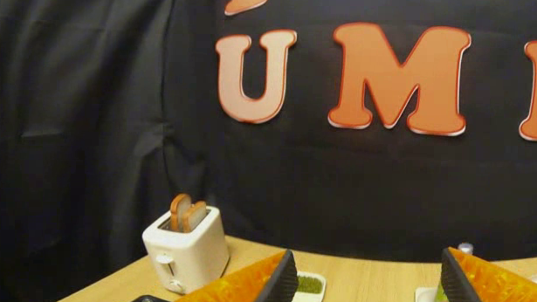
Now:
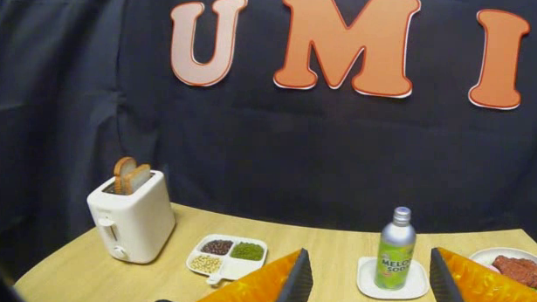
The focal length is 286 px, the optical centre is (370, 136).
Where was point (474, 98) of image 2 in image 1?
[525, 131]
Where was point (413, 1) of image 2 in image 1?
[463, 36]
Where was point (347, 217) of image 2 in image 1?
[402, 250]
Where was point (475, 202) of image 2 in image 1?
[524, 231]
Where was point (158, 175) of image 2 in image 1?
[214, 212]
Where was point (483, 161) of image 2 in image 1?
[533, 192]
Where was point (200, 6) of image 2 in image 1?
[246, 40]
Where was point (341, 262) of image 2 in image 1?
[399, 292]
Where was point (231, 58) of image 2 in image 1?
[283, 96]
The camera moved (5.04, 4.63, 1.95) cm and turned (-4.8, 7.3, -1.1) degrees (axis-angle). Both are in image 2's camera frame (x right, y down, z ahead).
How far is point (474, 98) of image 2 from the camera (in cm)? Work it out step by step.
In image 1: (525, 131)
Lens distortion: too large to triangulate
Estimated depth ≈ 70.3 cm
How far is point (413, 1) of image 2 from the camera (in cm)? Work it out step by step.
In image 1: (463, 36)
Lens distortion: too large to triangulate
Estimated depth ≈ 64.7 cm
